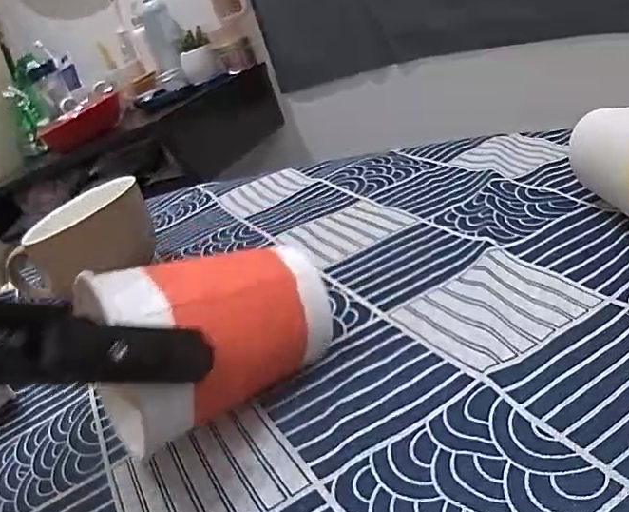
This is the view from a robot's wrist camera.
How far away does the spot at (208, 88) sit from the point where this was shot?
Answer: That's 99 centimeters.
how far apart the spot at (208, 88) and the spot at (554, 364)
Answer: It comes to 90 centimeters.
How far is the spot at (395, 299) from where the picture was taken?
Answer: It's 29 centimeters away.
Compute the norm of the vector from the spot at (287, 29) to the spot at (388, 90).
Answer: Roughly 23 centimeters.
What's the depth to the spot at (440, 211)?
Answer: Maybe 37 centimeters.
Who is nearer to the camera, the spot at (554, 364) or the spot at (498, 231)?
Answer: The closer one is the spot at (554, 364).
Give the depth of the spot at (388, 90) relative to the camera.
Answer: 103 centimeters or so.
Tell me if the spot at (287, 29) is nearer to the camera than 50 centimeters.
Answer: No
